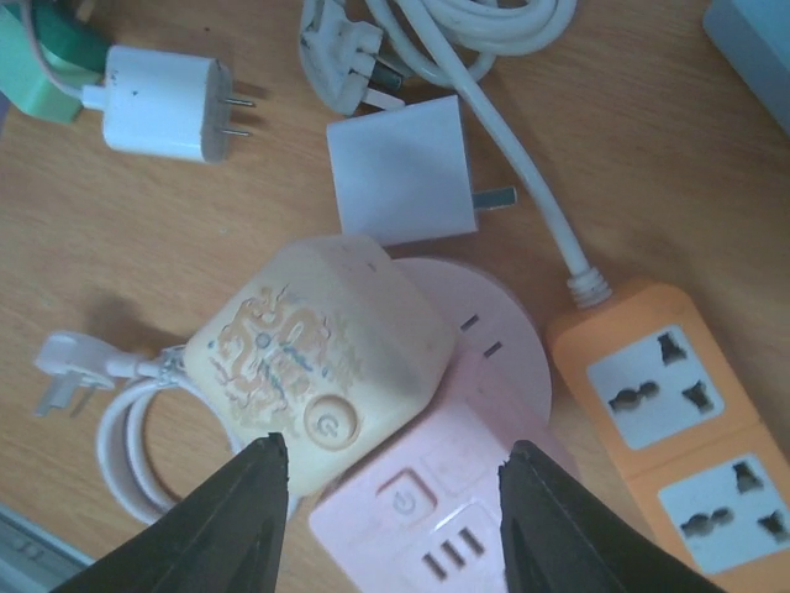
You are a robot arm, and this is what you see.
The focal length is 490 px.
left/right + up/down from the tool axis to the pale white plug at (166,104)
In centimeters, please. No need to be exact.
I'd say 9cm left and 6cm up.
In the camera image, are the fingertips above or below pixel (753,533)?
The fingertips appear above pixel (753,533) in the camera image.
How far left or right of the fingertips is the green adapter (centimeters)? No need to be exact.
For the green adapter: 14cm left.
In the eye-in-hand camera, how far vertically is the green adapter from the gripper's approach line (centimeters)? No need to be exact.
It's 8cm up.
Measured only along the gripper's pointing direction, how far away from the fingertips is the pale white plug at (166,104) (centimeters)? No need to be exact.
Around 13cm forward.
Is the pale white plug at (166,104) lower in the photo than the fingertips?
No.
